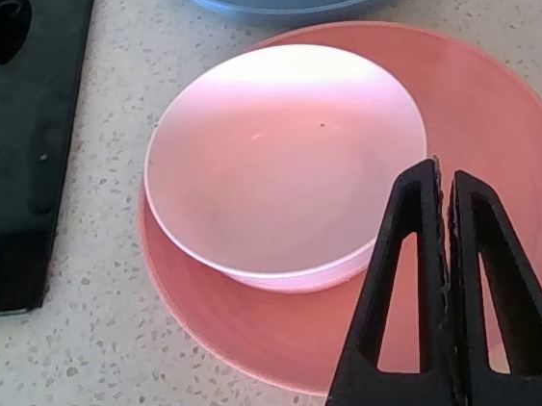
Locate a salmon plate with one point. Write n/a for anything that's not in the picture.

(x=509, y=120)

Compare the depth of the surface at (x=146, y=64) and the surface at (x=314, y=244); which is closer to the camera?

surface at (x=314, y=244)

